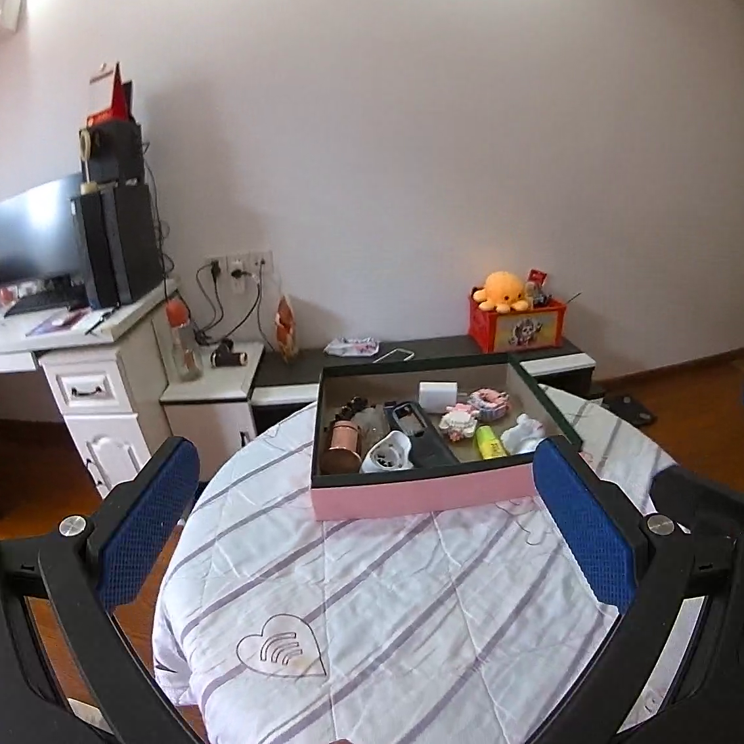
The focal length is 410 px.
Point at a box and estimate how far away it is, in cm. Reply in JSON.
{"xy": [472, 481], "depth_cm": 35.7}
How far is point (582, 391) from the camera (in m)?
1.287
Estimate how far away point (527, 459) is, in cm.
35.4
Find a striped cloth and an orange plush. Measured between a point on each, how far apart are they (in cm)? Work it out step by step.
Striped cloth: pixel (454, 624), depth ≈ 24.3 cm
Orange plush: pixel (502, 295), depth ≈ 132.9 cm
Difference in the image plane ≈ 52.2 cm
Depth difference = 132.9 − 24.3 = 108.6 cm
Straight-line distance = √(difference in the image plane² + depth difference²) = √(52.2² + 108.6²) = 120.5 cm
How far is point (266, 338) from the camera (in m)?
1.500
